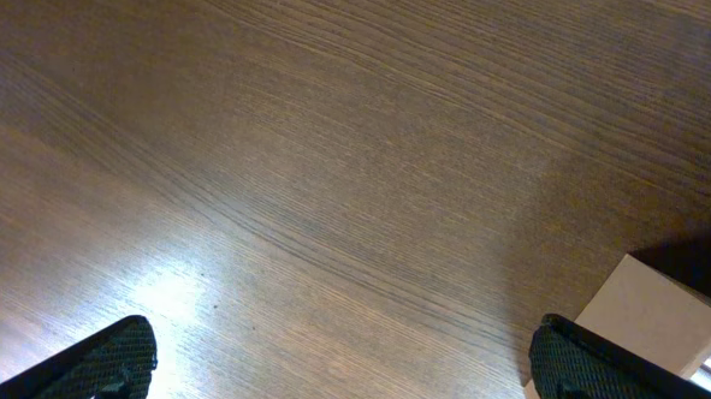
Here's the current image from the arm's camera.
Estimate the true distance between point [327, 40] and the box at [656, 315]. 0.283 meters
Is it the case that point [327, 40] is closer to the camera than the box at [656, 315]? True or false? false
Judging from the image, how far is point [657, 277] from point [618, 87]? 0.127 meters
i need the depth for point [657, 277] 0.241 meters
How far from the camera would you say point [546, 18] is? 0.268 meters
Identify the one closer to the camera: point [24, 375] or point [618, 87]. point [24, 375]
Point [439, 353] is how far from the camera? 0.325 meters
